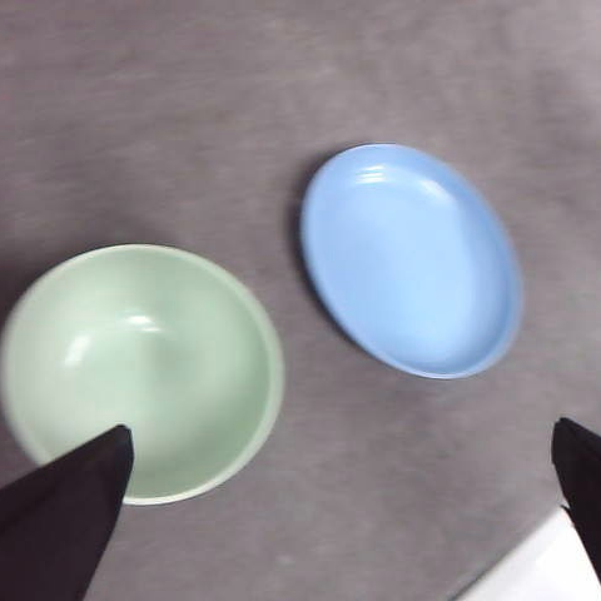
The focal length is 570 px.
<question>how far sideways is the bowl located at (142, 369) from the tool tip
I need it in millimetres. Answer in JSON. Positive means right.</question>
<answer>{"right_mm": -125}</answer>
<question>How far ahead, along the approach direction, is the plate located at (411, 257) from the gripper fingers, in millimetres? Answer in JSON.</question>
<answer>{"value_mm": 344}</answer>
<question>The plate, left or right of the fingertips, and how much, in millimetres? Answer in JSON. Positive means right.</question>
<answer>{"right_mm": 53}</answer>
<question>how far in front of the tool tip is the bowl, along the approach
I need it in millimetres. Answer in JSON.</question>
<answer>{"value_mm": 205}</answer>
